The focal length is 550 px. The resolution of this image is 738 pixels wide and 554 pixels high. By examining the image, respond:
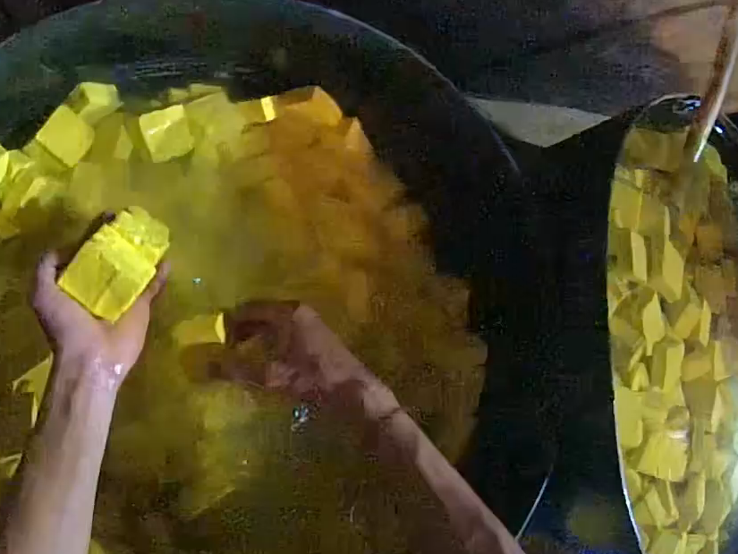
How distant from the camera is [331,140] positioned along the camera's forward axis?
0.57m

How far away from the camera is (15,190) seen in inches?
16.43

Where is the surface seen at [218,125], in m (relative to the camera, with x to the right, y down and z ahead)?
(-0.144, -0.155, 0.529)

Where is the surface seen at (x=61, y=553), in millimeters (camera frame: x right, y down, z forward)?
(-186, 172, 274)

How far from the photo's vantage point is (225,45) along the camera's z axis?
0.50 metres

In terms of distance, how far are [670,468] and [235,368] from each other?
17.94 inches

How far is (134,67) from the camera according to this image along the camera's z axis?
1.521 ft

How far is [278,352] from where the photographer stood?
41.8cm

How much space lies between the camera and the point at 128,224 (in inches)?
15.86

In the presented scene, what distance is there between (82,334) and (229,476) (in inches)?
7.92

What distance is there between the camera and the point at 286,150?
553 mm

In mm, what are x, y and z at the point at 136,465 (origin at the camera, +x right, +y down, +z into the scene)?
(-209, 172, 452)

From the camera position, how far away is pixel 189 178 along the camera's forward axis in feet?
1.73

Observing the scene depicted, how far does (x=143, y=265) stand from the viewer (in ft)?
1.31
